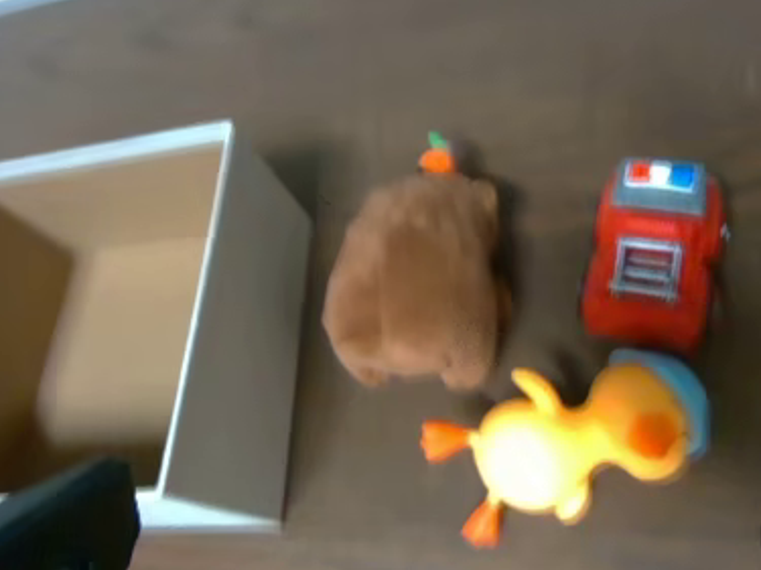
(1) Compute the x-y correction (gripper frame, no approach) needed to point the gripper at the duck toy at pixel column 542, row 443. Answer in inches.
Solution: Right 1.7 inches; down 4.4 inches
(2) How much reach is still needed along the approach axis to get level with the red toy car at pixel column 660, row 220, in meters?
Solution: 0.202 meters
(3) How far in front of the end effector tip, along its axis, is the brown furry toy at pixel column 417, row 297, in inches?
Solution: 7.8 inches
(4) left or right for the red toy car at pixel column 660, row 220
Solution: Right
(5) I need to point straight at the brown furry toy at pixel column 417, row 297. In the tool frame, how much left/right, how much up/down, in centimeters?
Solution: Left 1.2 centimeters; down 6.2 centimeters
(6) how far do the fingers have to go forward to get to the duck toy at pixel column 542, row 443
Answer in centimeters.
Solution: 15.5 centimeters
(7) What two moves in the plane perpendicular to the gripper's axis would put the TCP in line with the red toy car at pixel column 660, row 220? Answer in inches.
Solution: Right 3.8 inches; down 1.1 inches
